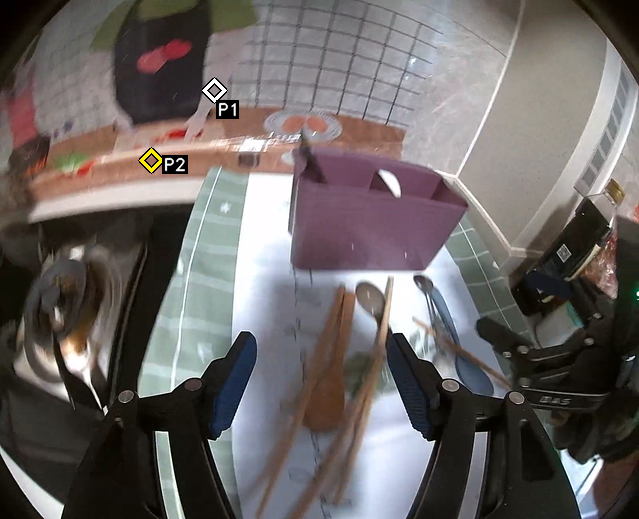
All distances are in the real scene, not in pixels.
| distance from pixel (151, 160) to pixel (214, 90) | 154 millimetres |
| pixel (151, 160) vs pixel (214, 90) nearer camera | Pixel (214, 90) |
